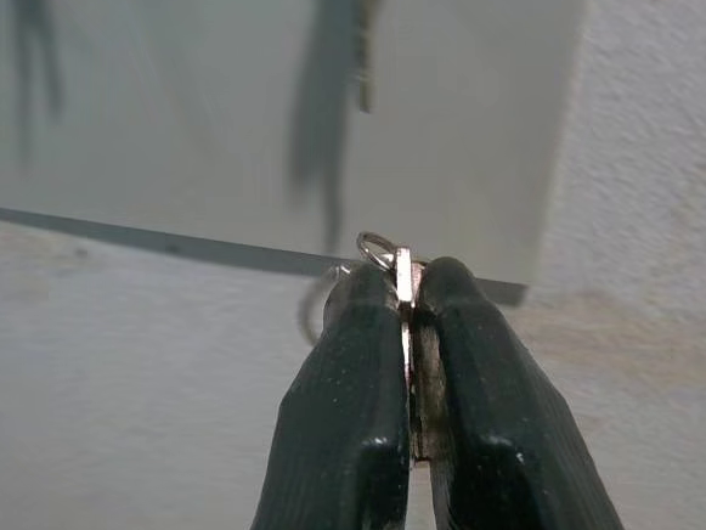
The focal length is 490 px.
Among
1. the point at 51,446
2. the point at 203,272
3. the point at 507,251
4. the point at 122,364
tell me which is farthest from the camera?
the point at 51,446

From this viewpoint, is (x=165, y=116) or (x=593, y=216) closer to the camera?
(x=593, y=216)

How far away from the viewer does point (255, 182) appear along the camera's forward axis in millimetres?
187

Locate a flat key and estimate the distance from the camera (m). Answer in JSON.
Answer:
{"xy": [404, 277], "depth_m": 0.094}

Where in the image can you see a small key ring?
(378,244)

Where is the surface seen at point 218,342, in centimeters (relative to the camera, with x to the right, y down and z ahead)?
(-6.4, 3.7, 23.6)

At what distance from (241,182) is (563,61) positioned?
11.8 centimetres

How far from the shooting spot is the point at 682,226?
152 mm

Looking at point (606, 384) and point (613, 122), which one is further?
point (606, 384)

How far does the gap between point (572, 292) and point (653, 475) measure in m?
0.09

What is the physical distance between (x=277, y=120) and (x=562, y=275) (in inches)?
4.44

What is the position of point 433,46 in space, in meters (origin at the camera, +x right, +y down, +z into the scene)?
(0.024, -0.065, 0.146)

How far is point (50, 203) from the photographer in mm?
228

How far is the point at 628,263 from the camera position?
0.16 m

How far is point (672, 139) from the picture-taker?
14.2 cm

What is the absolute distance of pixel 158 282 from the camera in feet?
0.76

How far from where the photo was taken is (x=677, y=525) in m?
0.20

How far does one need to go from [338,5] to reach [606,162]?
0.10 metres

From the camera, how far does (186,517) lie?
309 mm
